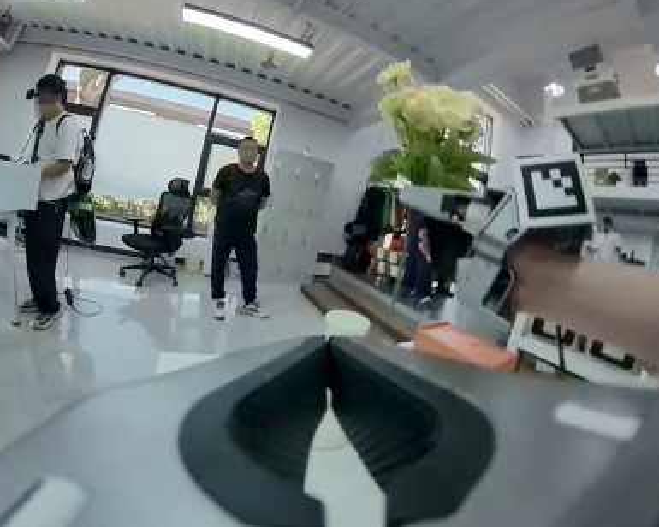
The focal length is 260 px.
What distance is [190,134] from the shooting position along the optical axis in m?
3.130

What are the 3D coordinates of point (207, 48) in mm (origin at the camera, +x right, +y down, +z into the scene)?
(-1546, -2632, 2327)

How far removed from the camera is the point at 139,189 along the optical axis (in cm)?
302.3

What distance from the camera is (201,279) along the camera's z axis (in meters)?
2.988

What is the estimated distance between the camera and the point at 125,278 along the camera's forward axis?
2409 mm

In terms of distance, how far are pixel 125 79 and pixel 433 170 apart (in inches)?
177.11

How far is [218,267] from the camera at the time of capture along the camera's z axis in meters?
2.170

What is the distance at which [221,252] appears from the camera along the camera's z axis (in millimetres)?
2127

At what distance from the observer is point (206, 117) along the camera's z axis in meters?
3.148

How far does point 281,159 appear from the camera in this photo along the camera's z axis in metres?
3.107

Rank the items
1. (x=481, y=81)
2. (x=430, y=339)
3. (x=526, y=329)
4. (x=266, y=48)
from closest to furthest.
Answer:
1. (x=430, y=339)
2. (x=526, y=329)
3. (x=481, y=81)
4. (x=266, y=48)

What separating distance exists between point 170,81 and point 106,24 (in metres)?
1.190

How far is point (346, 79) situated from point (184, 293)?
3.234 metres

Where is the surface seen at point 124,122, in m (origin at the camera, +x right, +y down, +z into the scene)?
(-2.944, -1.873, 2.681)

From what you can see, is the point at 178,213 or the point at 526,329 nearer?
the point at 526,329

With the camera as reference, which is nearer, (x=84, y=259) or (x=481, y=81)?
(x=481, y=81)

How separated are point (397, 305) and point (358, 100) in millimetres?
2957

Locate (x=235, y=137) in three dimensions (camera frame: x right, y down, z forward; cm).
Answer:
(-142.5, -185.1, 340.4)

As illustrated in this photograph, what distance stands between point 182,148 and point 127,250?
1.647m

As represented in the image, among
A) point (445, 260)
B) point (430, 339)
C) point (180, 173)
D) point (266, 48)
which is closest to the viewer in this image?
point (445, 260)

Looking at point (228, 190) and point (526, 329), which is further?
point (228, 190)

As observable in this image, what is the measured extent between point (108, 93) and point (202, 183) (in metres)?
2.006

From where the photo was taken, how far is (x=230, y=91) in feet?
9.911
